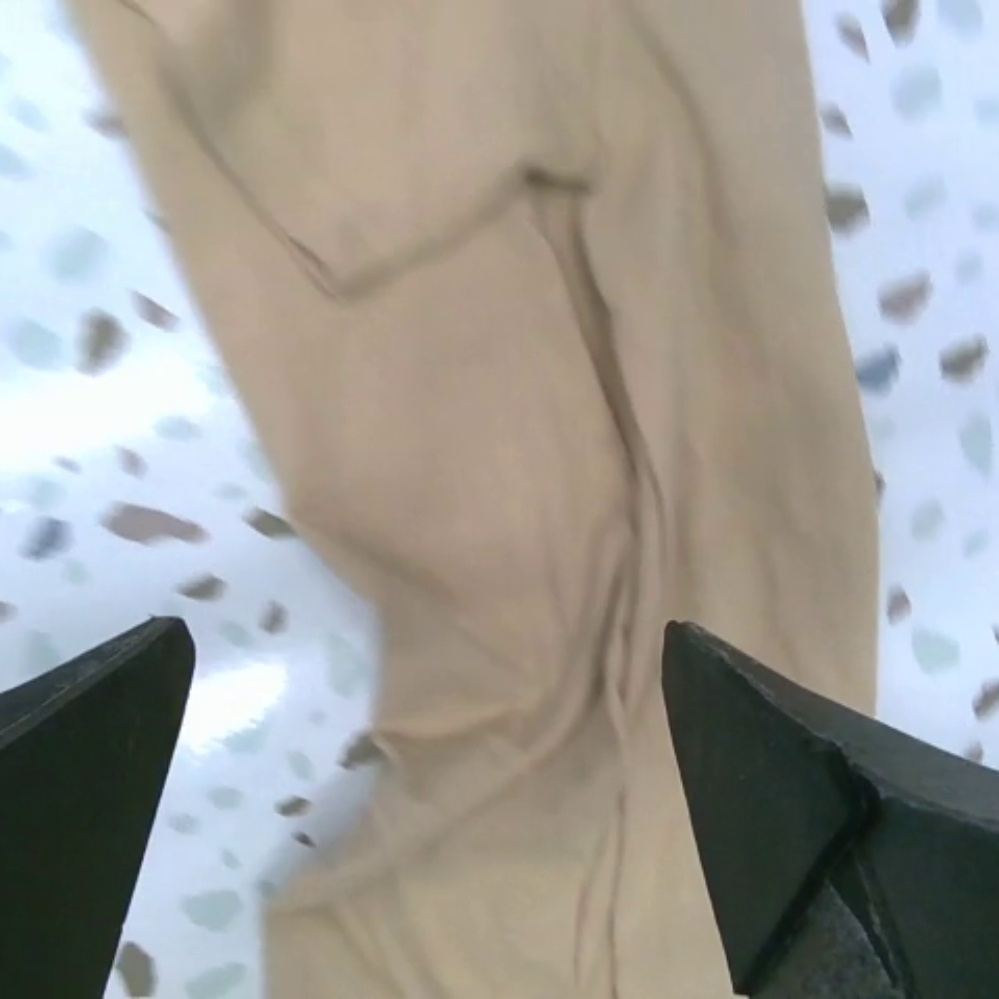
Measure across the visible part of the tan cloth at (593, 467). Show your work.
Real size ≈ 19.4 cm
Opposite edges: (290, 515), (860, 426)
Apparent size = √((860 - 290)² + (515 - 426)²) = 577 px
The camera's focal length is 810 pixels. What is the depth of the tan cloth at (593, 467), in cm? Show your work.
Depth = focal length · real size / apparent size = 810 · 19.4 / 577 = 27.2 cm
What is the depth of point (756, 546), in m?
0.274
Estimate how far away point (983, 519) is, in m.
0.286
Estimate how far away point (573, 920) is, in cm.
27.8
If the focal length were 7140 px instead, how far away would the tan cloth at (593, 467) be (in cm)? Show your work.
Depth = focal length · real size / apparent size = 7140 · 19.4 / 577 = 240.1 cm
